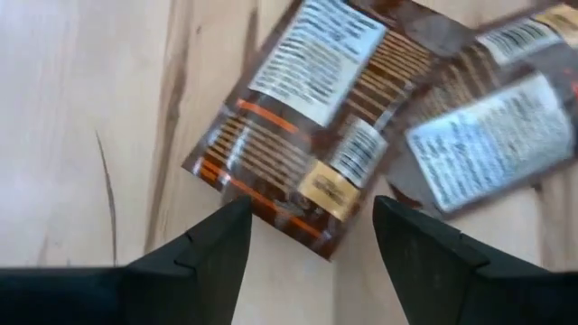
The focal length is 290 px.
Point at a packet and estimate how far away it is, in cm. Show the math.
Location: (482, 129)
Opposite edges: (464, 47), (522, 184)
Apparent size = sqrt((522 - 464)^2 + (184 - 47)^2) = 149 px
Physical size ≈ 6.8 cm
Distance from the camera = focal length * physical size / apparent size = 290 * 6.8 / 149 = 13.2 cm
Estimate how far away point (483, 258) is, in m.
0.061
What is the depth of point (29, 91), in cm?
14.2
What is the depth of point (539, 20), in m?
0.130
